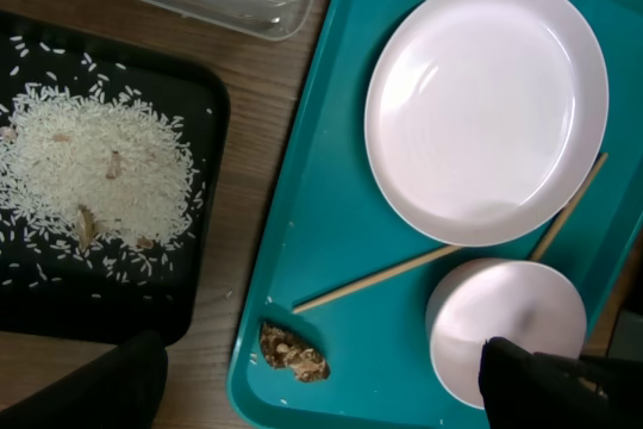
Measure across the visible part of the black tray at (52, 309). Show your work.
True size ~ 20.5 cm
Edges: (53, 335), (89, 34)
Size in pixels = sqrt((89 - 53)**2 + (335 - 34)**2) = 303 px
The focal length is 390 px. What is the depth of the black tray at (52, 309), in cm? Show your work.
Depth = focal length * true size / size in pixels = 390 * 20.5 / 303 = 26.4 cm
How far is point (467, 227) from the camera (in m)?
0.31
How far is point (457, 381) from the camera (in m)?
0.32
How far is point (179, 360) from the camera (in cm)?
30.5
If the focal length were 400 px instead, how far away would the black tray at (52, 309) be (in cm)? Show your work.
Depth = focal length * true size / size in pixels = 400 * 20.5 / 303 = 27.1 cm
